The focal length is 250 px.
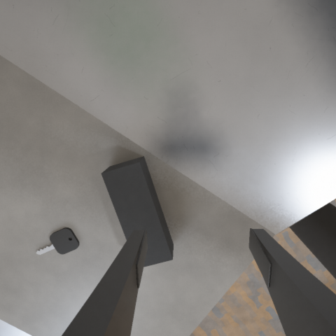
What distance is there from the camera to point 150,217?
0.239m

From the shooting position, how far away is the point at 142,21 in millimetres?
226

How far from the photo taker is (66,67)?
238mm

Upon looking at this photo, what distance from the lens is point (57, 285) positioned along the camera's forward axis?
29.5 cm

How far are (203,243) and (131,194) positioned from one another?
100 millimetres

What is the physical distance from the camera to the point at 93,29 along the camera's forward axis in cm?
22.9

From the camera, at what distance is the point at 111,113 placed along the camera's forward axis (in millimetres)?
246

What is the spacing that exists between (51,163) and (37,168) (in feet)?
0.051

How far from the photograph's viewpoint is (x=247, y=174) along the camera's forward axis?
254 mm

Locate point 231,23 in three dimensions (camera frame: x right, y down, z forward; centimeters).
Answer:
(5.6, -12.8, 22.2)

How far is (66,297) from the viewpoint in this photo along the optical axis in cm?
29.9

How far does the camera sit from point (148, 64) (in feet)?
0.767

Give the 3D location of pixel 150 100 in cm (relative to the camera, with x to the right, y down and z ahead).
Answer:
(-1.7, -6.4, 24.1)

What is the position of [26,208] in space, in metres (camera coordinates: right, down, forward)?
(-0.150, 0.043, 0.274)

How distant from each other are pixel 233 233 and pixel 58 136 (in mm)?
206

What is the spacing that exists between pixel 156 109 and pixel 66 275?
0.213m

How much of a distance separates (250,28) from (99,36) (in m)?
0.134

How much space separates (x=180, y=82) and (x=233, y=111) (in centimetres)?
5.7
